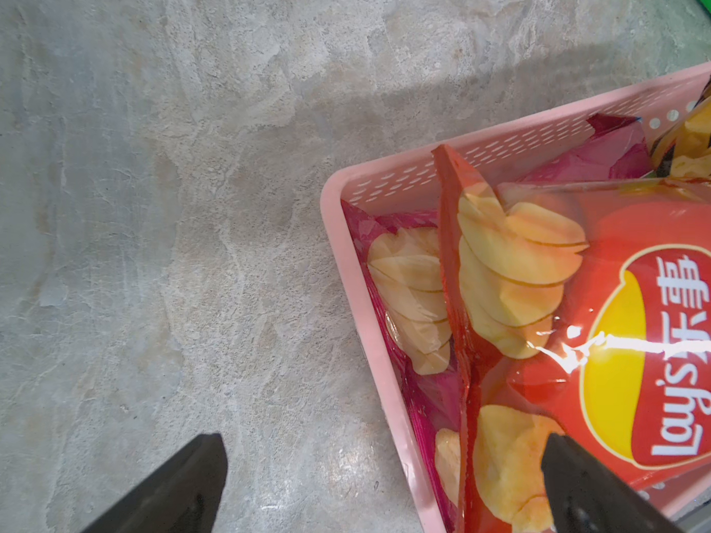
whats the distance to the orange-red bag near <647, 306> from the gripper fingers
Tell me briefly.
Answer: 9.8 centimetres, roughly.
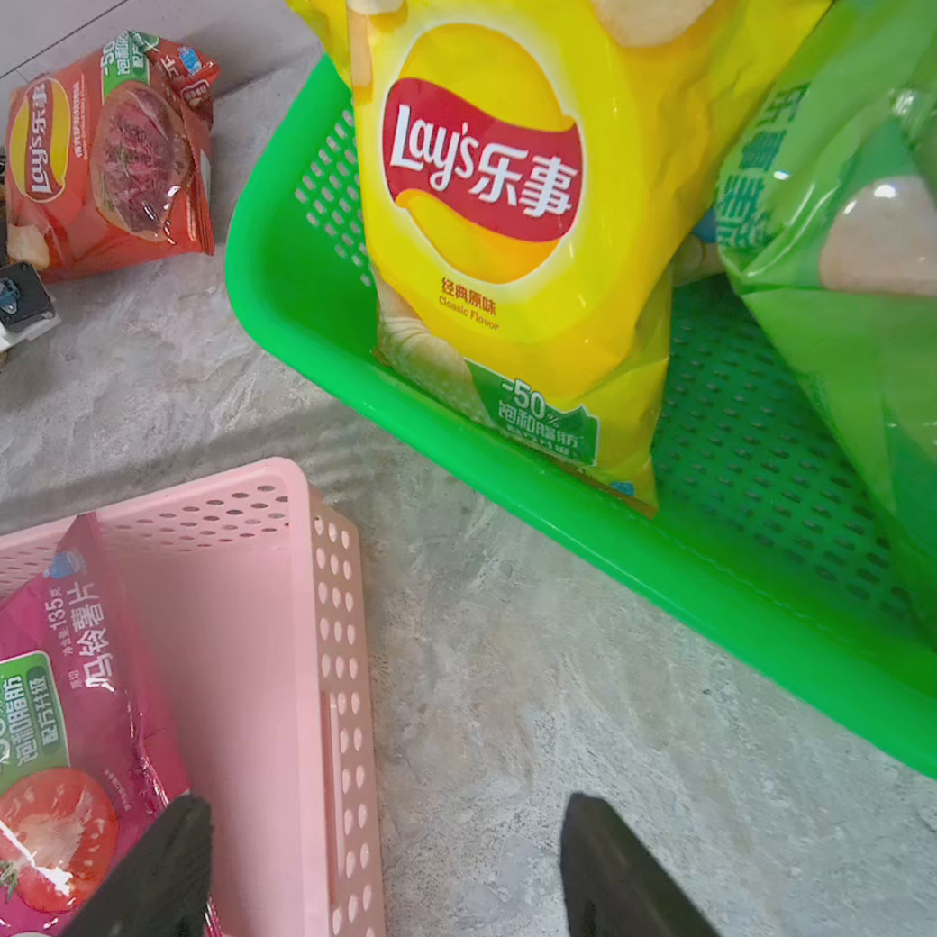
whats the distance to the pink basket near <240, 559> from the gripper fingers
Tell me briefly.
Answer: 27.5 centimetres, roughly.
